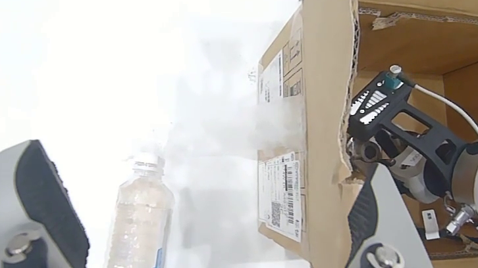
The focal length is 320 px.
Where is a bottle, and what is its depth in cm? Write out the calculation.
Pixel: (134, 260)
Endpoints: (111, 230), (167, 238)
Span in the image = sqrt((167 - 111)**2 + (238 - 230)**2) = 57 px
True span ~ 6.5 cm
Depth = focal length * true span / span in the image = 320 * 6.5 / 57 = 36.5 cm
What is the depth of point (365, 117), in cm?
29.2
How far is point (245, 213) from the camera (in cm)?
42.3
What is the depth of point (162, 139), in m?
0.417
